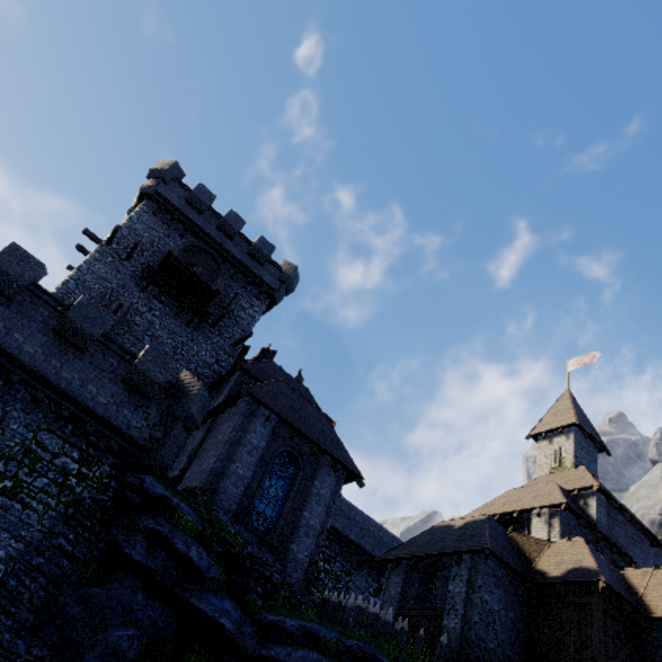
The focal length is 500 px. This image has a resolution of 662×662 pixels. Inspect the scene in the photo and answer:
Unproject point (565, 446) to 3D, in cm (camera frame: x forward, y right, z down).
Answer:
(3933, 1723, 877)

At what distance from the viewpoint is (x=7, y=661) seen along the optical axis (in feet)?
40.5

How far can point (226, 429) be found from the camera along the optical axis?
69.0 ft

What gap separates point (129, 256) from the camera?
26789 millimetres

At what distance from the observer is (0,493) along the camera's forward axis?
14.3m

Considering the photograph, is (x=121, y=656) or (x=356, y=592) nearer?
(x=121, y=656)

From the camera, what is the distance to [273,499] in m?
20.6

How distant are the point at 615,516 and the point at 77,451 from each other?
30984 mm

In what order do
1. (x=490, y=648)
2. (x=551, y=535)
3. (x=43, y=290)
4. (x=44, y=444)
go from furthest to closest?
1. (x=551, y=535)
2. (x=490, y=648)
3. (x=43, y=290)
4. (x=44, y=444)

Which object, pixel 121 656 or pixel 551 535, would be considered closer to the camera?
pixel 121 656

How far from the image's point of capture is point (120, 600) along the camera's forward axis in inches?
563

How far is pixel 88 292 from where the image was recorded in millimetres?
24868

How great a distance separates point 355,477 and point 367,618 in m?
6.11

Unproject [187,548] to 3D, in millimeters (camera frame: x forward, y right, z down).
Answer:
(15523, -4709, 7086)

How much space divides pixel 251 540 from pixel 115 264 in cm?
1666

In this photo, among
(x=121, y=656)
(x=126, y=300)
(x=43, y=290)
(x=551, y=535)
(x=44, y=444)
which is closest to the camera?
(x=121, y=656)

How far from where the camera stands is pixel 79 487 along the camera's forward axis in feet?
51.7

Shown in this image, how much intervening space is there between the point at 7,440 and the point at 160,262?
1369 centimetres

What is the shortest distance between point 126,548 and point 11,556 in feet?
10.9

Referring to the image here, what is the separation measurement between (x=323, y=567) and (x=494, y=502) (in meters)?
12.4

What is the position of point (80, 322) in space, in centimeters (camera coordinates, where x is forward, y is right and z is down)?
(1730, -911, -29)

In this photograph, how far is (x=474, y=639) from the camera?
19977 mm

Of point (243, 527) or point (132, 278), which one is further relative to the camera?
point (132, 278)
